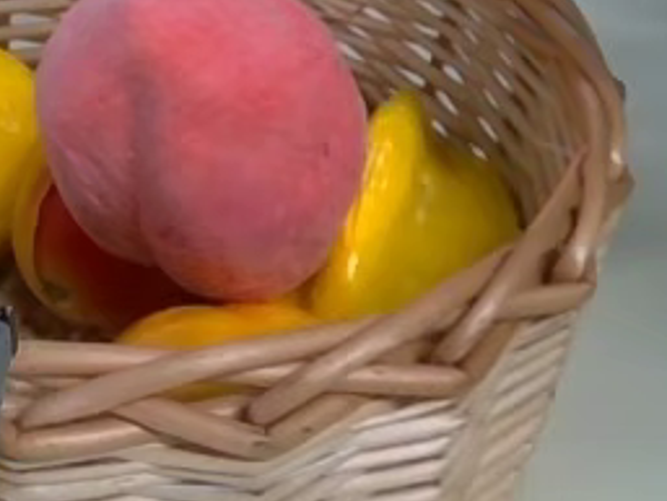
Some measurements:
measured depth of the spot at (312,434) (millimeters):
154
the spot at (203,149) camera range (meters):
0.18
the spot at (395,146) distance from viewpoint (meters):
0.24
